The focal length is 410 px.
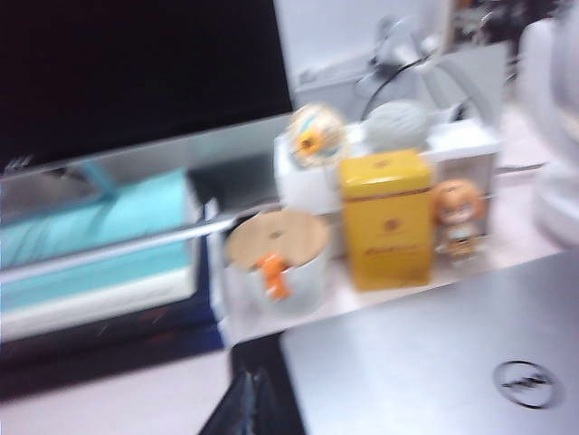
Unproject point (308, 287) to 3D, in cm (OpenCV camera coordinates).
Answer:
(1.4, 6.9, 39.8)

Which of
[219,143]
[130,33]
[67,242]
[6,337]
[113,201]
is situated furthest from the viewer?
[219,143]

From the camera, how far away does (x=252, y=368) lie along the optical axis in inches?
14.66

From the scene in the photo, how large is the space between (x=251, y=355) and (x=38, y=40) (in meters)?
0.325

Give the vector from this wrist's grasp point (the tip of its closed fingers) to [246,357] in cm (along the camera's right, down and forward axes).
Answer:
(-3.6, 9.4, 28.8)

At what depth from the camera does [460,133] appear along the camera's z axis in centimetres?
45.5

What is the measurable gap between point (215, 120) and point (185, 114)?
1.15 inches

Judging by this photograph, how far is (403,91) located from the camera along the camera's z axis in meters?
0.581

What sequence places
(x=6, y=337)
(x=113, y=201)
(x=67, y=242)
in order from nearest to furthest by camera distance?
1. (x=6, y=337)
2. (x=67, y=242)
3. (x=113, y=201)

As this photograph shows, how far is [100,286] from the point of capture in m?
0.388

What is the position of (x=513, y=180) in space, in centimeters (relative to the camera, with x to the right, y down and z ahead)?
(31.2, -5.0, 59.1)

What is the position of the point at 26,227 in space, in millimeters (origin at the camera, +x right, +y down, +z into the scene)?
(-301, 13, 464)

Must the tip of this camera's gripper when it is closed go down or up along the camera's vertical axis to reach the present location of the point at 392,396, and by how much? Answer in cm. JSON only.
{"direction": "down", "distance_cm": 9.8}

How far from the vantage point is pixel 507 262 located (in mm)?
446

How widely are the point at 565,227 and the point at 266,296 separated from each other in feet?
1.062

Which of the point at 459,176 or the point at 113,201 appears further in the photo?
the point at 113,201

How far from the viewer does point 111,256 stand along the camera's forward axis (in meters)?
0.389

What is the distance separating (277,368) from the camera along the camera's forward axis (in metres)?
0.367

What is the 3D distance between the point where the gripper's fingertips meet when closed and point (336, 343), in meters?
0.276

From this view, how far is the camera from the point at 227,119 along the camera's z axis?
0.404 m

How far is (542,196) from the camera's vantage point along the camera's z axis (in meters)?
0.469

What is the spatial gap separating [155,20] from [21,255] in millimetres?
266

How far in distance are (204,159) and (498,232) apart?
0.403 m

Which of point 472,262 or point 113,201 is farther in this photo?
point 113,201

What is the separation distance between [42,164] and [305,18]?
420mm

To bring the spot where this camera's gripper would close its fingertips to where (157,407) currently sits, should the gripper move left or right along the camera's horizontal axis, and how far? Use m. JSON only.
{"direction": "left", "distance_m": 0.108}

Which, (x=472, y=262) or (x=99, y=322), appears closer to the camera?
(x=99, y=322)
